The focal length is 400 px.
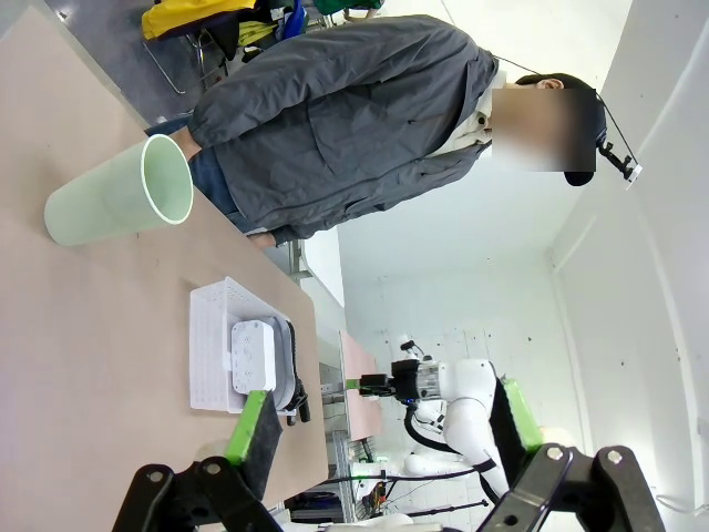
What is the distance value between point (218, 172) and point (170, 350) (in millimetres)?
400

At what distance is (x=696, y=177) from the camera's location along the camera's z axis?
155.2 centimetres

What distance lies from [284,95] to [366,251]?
3165 millimetres

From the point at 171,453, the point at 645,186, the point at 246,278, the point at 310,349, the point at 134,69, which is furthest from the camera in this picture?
the point at 645,186

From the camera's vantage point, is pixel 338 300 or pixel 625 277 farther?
pixel 625 277

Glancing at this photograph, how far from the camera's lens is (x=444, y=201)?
319.9cm

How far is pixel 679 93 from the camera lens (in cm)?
151.2

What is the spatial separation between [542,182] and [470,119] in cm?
258.0

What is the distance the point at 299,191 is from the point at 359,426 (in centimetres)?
167.3

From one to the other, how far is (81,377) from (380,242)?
339.2cm

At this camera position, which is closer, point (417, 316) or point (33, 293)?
point (33, 293)

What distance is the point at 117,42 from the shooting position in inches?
59.72

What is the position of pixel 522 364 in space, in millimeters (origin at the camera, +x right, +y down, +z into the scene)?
(1501, 738, 3518)

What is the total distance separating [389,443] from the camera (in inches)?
134.31

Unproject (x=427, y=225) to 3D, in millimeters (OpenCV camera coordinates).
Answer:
(570, -534, 3490)

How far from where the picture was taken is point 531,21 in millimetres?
1991

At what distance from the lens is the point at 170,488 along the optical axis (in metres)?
0.086

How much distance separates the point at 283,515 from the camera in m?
1.026

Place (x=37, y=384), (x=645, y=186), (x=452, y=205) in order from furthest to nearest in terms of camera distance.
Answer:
1. (x=452, y=205)
2. (x=645, y=186)
3. (x=37, y=384)

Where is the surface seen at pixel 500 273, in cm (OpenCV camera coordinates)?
(138.6, -12.6, 387.8)

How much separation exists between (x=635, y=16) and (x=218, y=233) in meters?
2.694

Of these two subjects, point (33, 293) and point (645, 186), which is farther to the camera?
point (645, 186)

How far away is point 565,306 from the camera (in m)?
3.634
